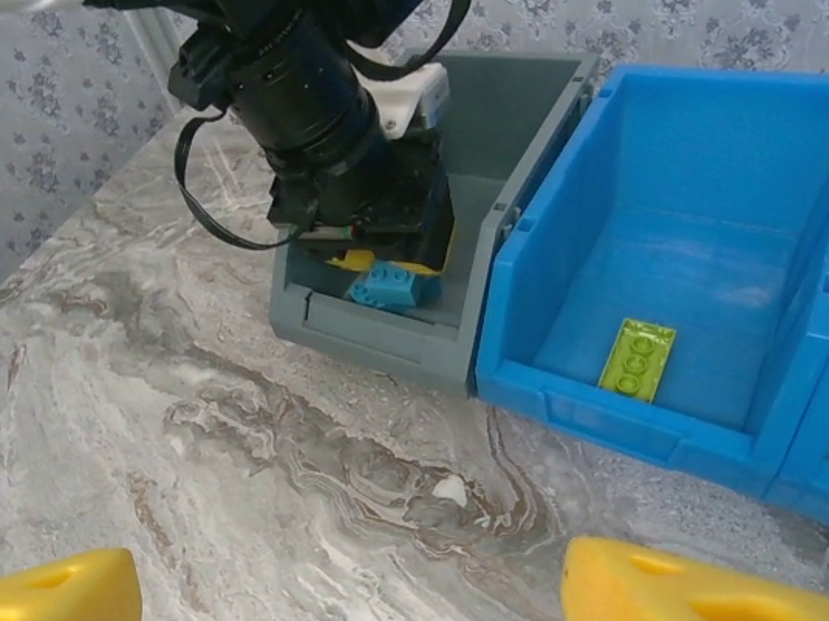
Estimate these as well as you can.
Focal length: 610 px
Q: From the wrist camera view, how far is the lime green plate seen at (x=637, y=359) from the fingertips, in inches? Return JSON.
A: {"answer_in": 13.1}
